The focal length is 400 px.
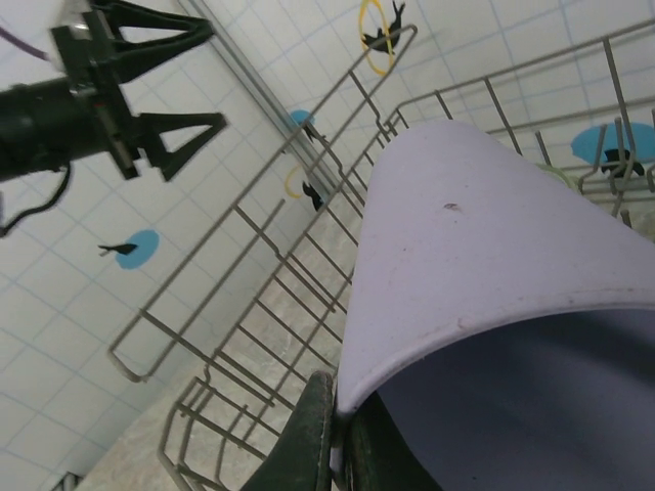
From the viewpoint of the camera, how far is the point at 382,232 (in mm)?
108

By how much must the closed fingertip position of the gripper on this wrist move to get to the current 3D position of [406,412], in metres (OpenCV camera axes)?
(0.021, 0.015, 0.025)

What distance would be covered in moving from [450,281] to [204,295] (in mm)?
775

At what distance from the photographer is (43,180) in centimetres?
62.8

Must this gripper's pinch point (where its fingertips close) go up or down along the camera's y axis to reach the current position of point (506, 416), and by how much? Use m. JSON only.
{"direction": "down", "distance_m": 0.020}

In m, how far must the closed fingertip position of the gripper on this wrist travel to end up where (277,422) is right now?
0.429

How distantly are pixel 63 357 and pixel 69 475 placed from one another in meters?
0.211

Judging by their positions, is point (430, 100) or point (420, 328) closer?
point (420, 328)

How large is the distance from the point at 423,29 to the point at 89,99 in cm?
38.3

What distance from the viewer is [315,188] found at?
90.7 centimetres

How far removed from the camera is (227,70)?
2.516 ft

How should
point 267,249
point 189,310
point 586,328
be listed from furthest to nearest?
point 267,249 > point 189,310 > point 586,328

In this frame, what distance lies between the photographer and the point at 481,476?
0.116 metres

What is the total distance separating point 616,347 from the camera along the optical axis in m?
0.118

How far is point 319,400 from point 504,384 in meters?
0.084

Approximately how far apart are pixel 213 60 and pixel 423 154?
0.735m

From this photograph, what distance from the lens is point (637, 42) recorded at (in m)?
0.350

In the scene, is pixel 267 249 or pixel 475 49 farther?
pixel 267 249

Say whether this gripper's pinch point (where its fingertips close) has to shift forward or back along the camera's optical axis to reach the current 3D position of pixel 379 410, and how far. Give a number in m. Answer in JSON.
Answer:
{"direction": "back", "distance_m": 0.024}

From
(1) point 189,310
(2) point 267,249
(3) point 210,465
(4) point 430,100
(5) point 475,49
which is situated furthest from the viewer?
(2) point 267,249

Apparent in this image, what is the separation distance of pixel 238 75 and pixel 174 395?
1.937 feet

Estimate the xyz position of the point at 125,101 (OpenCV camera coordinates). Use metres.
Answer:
(-0.138, -0.097, 0.267)

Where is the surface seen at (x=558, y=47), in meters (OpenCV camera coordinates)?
(0.226, -0.198, 0.395)

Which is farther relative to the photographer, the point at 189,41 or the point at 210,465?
the point at 210,465

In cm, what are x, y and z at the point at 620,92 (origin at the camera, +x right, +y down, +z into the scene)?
(27.7, -14.7, 37.9)

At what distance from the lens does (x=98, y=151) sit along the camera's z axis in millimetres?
296

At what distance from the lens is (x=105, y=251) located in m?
0.687
